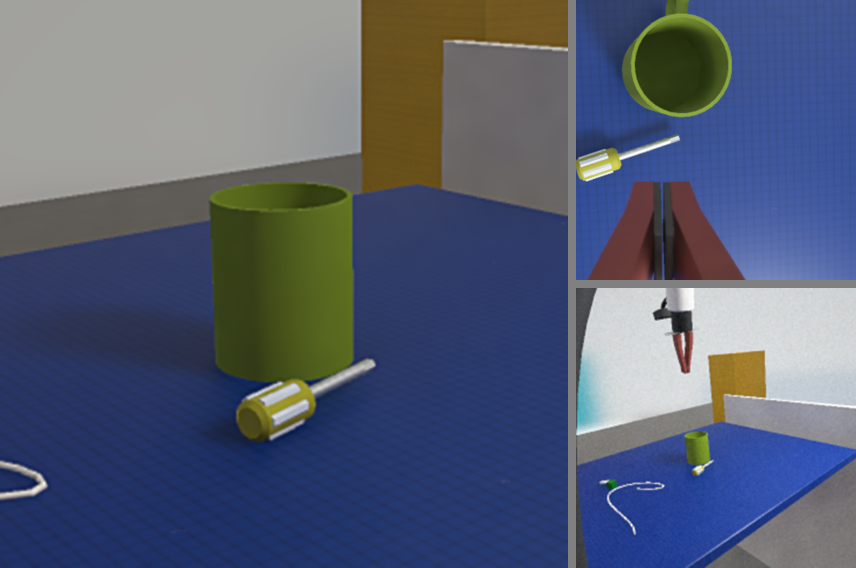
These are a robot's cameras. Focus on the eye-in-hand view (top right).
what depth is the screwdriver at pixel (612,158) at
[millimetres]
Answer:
456 mm
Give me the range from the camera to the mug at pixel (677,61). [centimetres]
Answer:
48.2 cm
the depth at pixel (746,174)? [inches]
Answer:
20.4 in
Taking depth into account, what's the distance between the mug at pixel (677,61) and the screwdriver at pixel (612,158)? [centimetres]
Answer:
11.8 cm
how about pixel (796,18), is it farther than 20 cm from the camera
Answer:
Yes
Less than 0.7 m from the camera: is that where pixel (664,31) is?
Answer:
Yes
